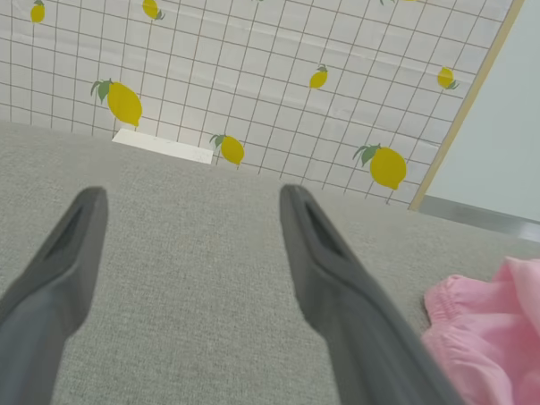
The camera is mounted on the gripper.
Q1. Out of pixel x=119, y=309 and pixel x=527, y=172, which is closer in?
A1. Pixel x=119, y=309.

Q2. Pixel x=350, y=100 — depth?
A2. 92.6 cm.

Q3. Looking at this photo, what's the depth of pixel x=420, y=163?
A3. 100.5 cm.

Q4. Tell me the distance from the viewpoint to pixel x=285, y=328.
A4. 28.2 cm.

Q5. Tell me how far into the scene pixel x=373, y=211 sits, measured from the camera.
A5. 46.5 cm.

Q6. Please report the distance between the lens and pixel x=240, y=296.
A6. 29.3 cm.

